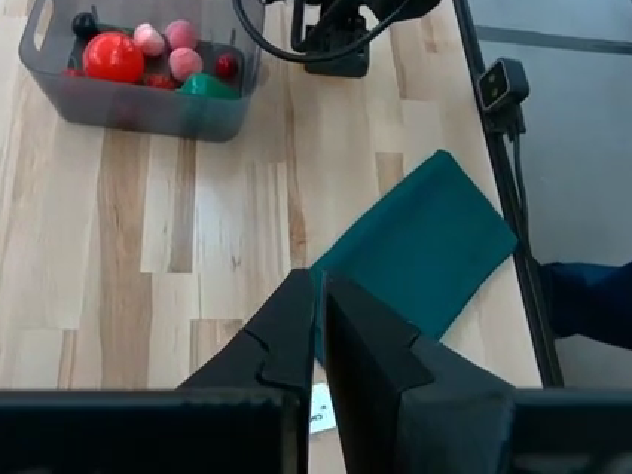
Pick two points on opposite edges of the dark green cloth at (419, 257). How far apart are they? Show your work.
True span ≈ 12.4 cm
Opposite edges: (370, 208), (465, 303)
Span in pixels = √((465 - 370)² + (303 - 208)²) = 134 px
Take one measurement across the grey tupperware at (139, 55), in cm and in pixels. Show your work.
True span ≈ 20.9 cm
Opposite edges: (27, 24), (253, 87)
Span in pixels = √((253 - 27)² + (87 - 24)²) = 235 px
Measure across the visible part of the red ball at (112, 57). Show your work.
True span ≈ 5.3 cm
Opposite edges: (84, 57), (143, 57)
Span in pixels = 143 - 84 = 59 px
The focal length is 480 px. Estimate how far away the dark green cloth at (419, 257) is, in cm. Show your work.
Distance = focal length · true span / span in pixels = 480 · 12.4 / 134 = 44.4 cm
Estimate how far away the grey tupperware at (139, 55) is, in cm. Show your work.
Distance = focal length · true span / span in pixels = 480 · 20.9 / 235 = 42.7 cm
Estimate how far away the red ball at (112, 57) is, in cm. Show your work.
Distance = focal length · true span / span in pixels = 480 · 5.3 / 59 = 43.1 cm
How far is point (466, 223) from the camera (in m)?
0.47
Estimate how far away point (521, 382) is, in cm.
43.2
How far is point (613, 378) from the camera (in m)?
1.36
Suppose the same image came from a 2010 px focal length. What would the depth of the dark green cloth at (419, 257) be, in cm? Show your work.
Distance = focal length · true span / span in pixels = 2010 · 12.4 / 134 = 186.0 cm
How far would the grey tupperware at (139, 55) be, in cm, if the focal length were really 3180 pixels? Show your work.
Distance = focal length · true span / span in pixels = 3180 · 20.9 / 235 = 282.8 cm
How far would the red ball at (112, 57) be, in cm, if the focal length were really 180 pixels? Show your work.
Distance = focal length · true span / span in pixels = 180 · 5.3 / 59 = 16.2 cm
